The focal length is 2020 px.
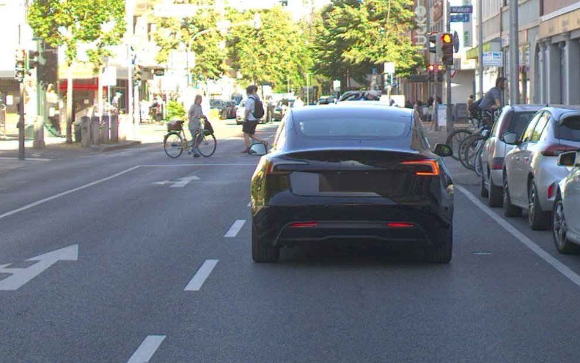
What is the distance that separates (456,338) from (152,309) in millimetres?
2781

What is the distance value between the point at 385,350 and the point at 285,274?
17.8ft

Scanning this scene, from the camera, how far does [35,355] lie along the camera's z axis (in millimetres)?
12169

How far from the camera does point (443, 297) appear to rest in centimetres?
1574

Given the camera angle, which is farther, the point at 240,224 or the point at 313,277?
the point at 240,224

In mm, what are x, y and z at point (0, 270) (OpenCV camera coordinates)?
(-2574, 789, 18125)

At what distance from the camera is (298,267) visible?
60.1ft

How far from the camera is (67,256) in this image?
64.4 ft

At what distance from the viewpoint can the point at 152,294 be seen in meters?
15.8

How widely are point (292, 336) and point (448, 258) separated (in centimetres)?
505

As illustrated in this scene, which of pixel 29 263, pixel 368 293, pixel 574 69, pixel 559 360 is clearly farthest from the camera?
pixel 574 69

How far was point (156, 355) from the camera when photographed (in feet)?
39.8

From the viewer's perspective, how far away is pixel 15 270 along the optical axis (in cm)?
1807

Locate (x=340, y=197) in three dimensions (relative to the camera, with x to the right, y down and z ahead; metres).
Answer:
(0.44, 0.13, 17.56)

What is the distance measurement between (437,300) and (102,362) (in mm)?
4331

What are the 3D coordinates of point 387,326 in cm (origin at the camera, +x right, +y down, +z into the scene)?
(66, 98, 1373)

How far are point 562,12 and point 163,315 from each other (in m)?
51.4

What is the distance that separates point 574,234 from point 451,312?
17.3 ft

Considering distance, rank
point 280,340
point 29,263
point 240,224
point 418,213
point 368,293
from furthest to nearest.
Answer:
point 240,224, point 29,263, point 418,213, point 368,293, point 280,340

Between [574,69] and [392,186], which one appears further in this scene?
[574,69]

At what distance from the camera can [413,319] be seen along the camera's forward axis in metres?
14.2

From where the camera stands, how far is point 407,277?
17557 millimetres

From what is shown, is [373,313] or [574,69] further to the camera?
[574,69]
